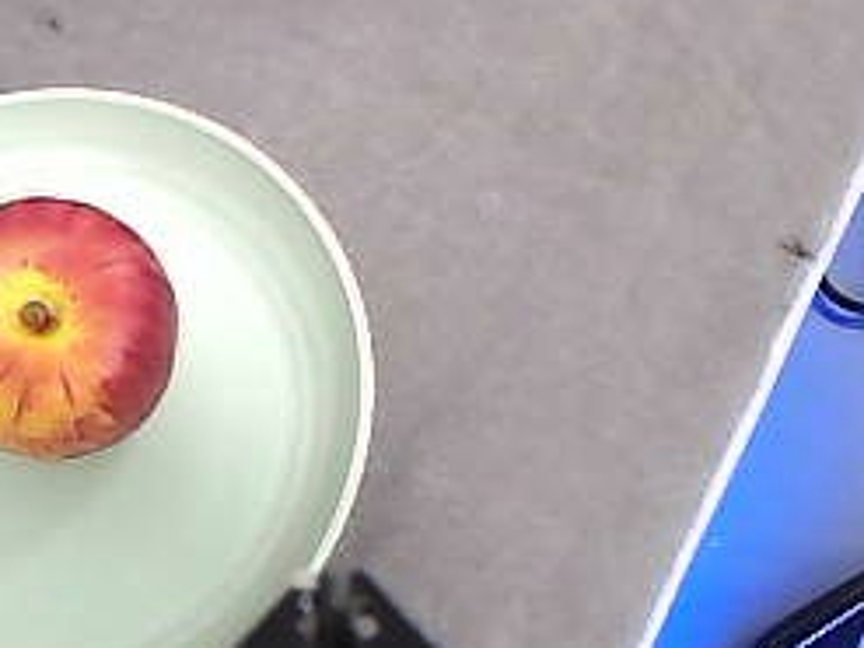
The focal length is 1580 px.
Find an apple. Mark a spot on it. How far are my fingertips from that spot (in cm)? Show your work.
Where the fingertips would meet: at (332, 628), depth ≈ 13.3 cm
Apple: at (47, 302), depth ≈ 43.6 cm
Forward = object depth - fingertip depth = 43.6 - 13.3 = 30.3 cm
Right of the fingertips ≈ -7.9 cm
Down from the fingertips ≈ -2.8 cm
Distance = sqrt(forward^2 + right^2 + down^2) = sqrt(30.3^2 + (-7.9)^2 + (-2.8)^2) = 31.4 cm
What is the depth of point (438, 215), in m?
0.490
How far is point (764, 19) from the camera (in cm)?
50.0
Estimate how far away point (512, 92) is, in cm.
50.1
